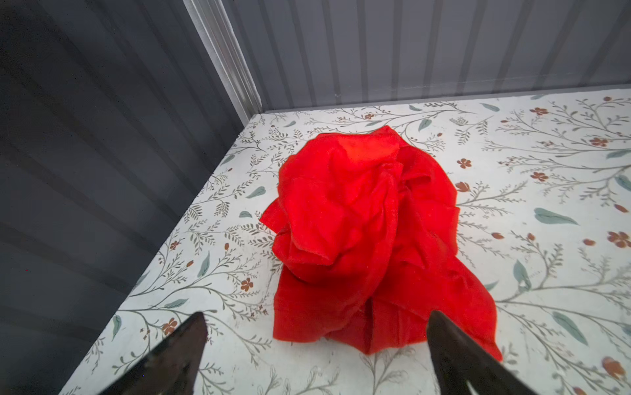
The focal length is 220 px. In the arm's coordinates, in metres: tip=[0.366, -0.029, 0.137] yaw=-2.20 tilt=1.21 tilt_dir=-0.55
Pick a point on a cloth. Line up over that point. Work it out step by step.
Cloth: at (362, 214)
Where the gripper would land: (344, 367)
Error right in the picture ~ 0.034 m
Error up in the picture ~ 0.105 m
Picture right, in the arm's axes = (cos(yaw), sin(yaw)) = (cos(-2.20), sin(-2.20)) = (-0.589, -0.808)
Picture up, in the arm's axes = (-sin(yaw), cos(yaw)) = (0.808, -0.589)
Move = error right * picture right + error up * picture up = 0.034 * (-0.589, -0.808) + 0.105 * (0.808, -0.589) = (0.065, -0.089) m
Target = tip + move = (0.366, -0.029) + (0.065, -0.089) = (0.431, -0.118) m
Length of the move = sqrt(0.065**2 + (-0.089)**2) = 0.110 m
Lined up to begin with (within 0.02 m)? 0.110 >= 0.02, so no
